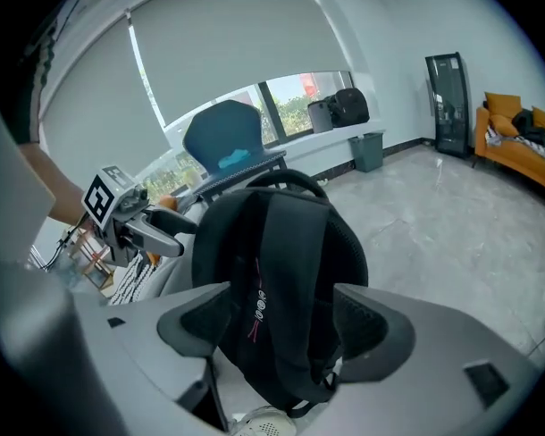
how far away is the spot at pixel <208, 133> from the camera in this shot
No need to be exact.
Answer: 70 cm
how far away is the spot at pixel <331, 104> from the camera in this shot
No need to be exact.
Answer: 98 cm
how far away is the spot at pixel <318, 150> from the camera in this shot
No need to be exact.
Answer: 101 cm
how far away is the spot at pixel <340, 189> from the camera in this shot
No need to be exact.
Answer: 96 cm
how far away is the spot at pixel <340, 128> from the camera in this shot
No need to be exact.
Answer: 101 cm
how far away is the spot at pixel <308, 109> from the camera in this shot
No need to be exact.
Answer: 98 cm
